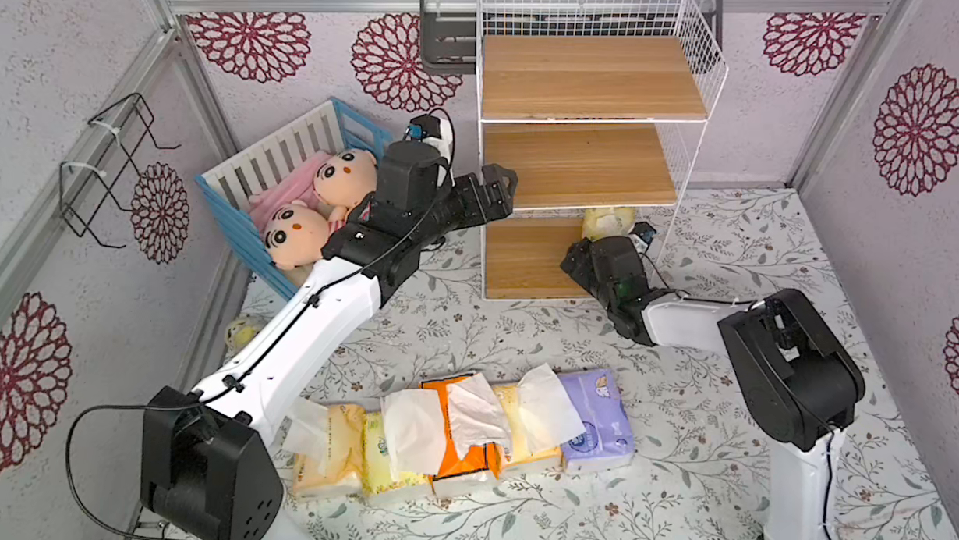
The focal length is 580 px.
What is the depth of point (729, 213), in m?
1.20
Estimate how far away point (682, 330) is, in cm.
69.5
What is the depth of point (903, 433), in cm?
90.0
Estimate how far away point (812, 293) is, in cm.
107.4
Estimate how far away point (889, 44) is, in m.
1.00
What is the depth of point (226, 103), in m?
1.12
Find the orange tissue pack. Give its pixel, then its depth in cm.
(476, 432), 79.9 cm
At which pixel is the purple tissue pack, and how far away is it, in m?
(609, 435), 0.850 m
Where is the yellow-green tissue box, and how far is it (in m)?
(401, 439), 0.822 m
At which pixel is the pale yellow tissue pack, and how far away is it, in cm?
(539, 419), 85.3 cm
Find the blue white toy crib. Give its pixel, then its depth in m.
(232, 184), 1.005 m
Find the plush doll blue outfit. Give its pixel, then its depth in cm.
(354, 179), 102.3 cm
